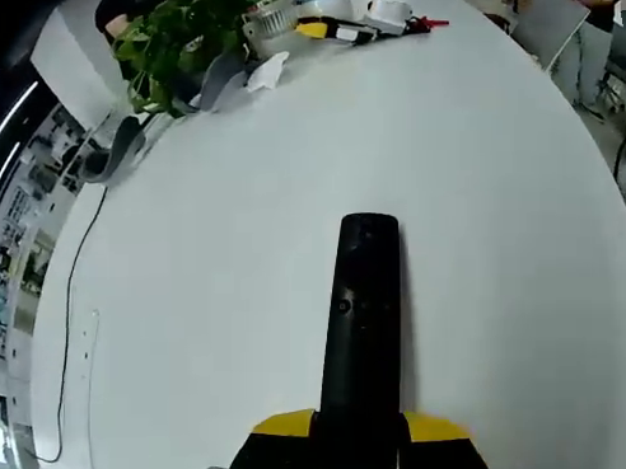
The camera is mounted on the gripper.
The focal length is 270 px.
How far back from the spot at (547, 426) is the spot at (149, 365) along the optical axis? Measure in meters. 0.112
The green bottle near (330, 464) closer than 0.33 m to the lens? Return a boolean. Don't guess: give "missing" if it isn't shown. missing
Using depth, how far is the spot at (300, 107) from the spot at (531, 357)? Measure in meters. 0.321
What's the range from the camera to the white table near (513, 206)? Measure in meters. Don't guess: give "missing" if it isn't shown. 0.151
